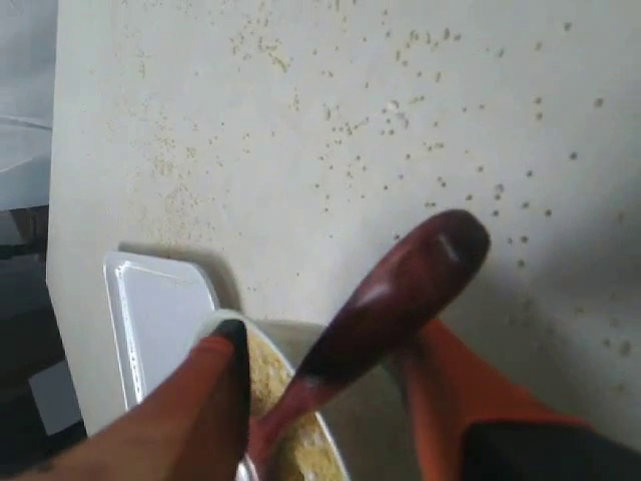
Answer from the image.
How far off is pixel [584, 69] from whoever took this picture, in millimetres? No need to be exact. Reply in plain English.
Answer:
Pixel [584, 69] sits about 120 mm away.
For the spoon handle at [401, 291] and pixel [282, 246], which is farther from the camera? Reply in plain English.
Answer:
That's pixel [282, 246].
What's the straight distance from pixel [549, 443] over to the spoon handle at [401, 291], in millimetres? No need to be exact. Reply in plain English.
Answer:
approx 33 mm
